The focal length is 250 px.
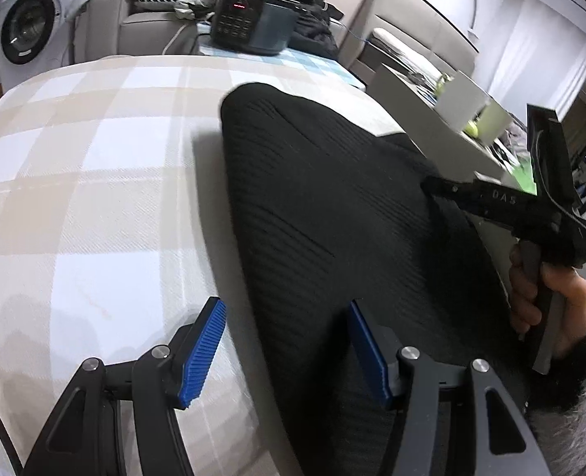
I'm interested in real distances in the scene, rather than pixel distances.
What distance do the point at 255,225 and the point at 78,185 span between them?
0.495 feet

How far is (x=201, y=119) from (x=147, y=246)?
166mm

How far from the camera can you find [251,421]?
0.109 meters

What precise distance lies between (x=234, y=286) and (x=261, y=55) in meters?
0.870

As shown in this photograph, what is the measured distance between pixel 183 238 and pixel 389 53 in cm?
249.4

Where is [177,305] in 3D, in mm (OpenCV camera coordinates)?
(-67, 39, 133)

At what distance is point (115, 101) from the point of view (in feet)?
0.694

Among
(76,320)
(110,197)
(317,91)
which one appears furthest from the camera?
(317,91)

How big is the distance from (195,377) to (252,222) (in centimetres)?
10.4

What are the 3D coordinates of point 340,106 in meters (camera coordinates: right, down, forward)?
(0.084, -0.228, 0.392)

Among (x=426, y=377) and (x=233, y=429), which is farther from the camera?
(x=233, y=429)

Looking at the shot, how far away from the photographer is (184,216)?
0.169 meters

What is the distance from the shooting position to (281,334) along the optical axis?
13.2 cm

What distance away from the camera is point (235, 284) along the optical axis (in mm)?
155

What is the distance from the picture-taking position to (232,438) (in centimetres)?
10.0

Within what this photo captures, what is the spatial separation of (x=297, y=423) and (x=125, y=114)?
1.028 ft

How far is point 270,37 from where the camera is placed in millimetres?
651

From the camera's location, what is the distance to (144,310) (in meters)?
0.123

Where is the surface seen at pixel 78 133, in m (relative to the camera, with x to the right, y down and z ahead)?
(-0.212, -0.105, 0.168)

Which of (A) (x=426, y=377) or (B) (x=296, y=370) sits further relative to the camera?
(B) (x=296, y=370)

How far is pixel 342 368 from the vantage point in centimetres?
12.4

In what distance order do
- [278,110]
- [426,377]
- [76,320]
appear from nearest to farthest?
[426,377] < [76,320] < [278,110]
